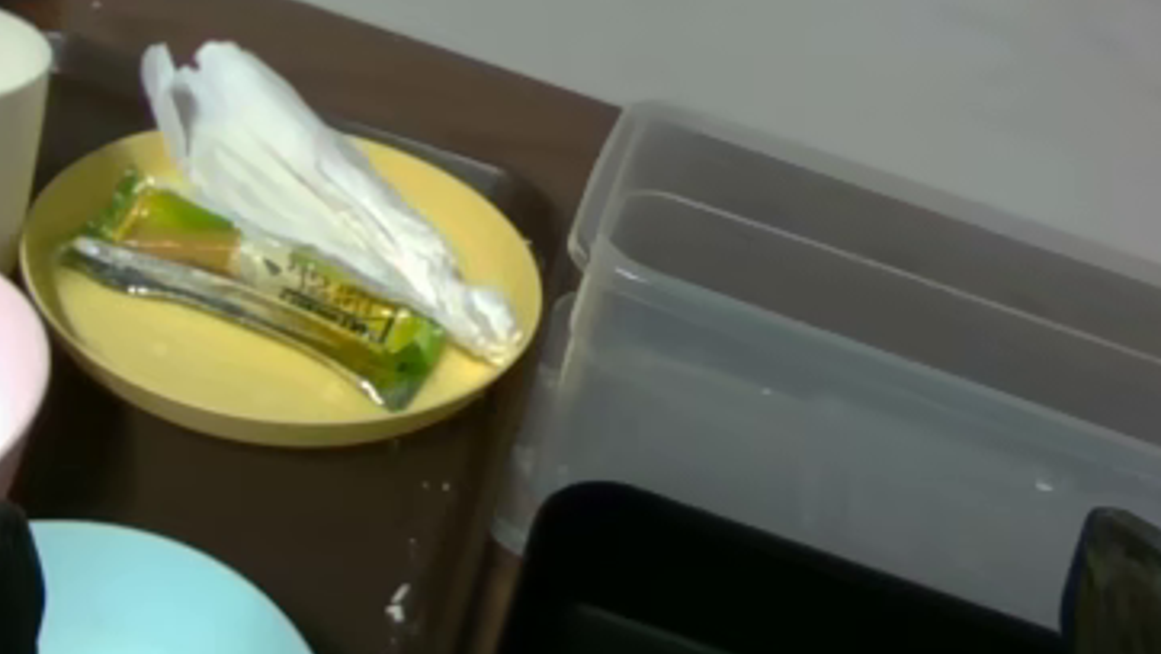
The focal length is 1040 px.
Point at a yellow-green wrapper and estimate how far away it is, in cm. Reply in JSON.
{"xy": [168, 251], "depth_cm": 36.8}
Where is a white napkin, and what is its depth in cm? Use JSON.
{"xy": [274, 171], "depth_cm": 41.6}
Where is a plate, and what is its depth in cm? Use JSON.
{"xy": [197, 367], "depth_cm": 34.6}
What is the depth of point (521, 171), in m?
0.524
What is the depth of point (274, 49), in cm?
57.2
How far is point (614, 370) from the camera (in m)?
0.273
